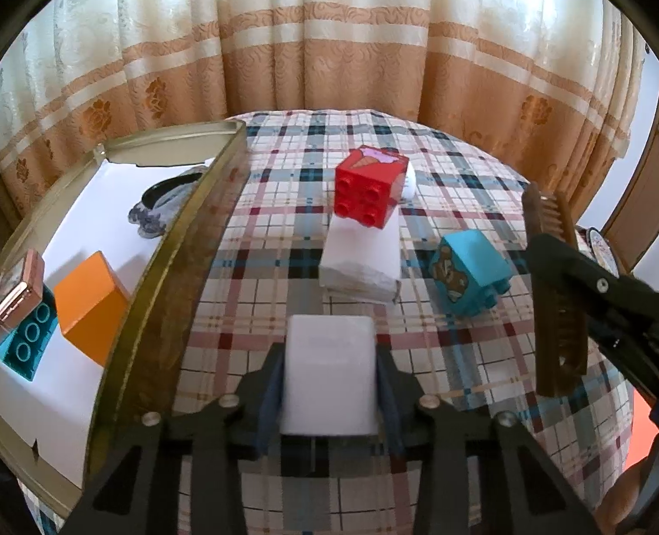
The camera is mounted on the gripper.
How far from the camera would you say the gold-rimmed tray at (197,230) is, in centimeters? Around 14cm.
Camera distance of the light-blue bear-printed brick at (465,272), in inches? Around 5in.
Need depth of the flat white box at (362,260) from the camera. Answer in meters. Around 0.13m.
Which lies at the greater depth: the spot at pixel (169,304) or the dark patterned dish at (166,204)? The dark patterned dish at (166,204).
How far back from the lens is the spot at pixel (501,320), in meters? Around 0.14m.
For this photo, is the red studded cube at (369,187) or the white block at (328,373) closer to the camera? The white block.
